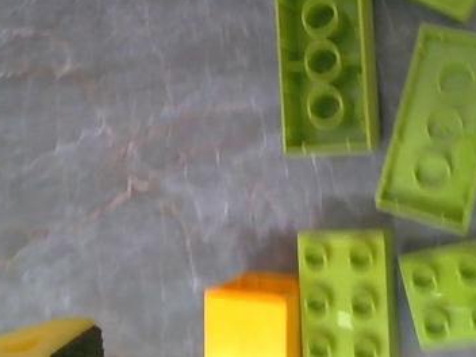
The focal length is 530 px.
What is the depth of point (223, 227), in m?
0.22
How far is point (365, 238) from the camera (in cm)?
18.1
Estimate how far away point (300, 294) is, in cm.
18.8
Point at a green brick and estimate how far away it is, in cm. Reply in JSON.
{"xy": [348, 319], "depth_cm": 18.3}
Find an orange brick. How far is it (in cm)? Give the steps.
Location: (252, 344)
Opposite edges: (205, 345), (299, 347)
Apparent size = sqrt((299 - 205)^2 + (347 - 345)^2) = 94 px
Physical size: about 3.4 cm
Distance from the camera = focal length * physical size / apparent size = 530 * 3.4 / 94 = 19.2 cm
